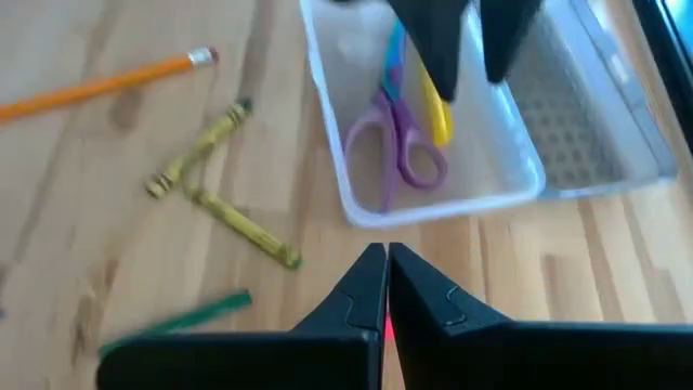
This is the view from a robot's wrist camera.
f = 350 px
fingertip plane to the orange pencil at (105, 83):
5 inches.
the purple scissors at (392, 54) target offset from fingertips:
1 inch to the right, 2 inches up, 8 inches forward.
the green stick at (210, 311) vertical offset from gripper line, tool frame:
3 inches down.
gripper lateral delta to the green stick at (210, 311):
3 inches to the left.
fingertips to the green stick at (210, 311) along approach axis:
2 inches.
the orange pencil at (105, 83) side-to-side offset from the gripper axis:
7 inches to the left.
